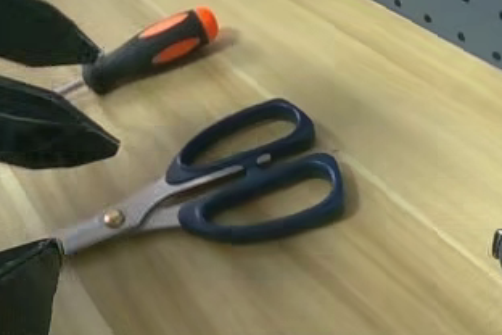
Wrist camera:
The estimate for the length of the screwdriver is 8.7 cm.
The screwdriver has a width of 2.4 cm.
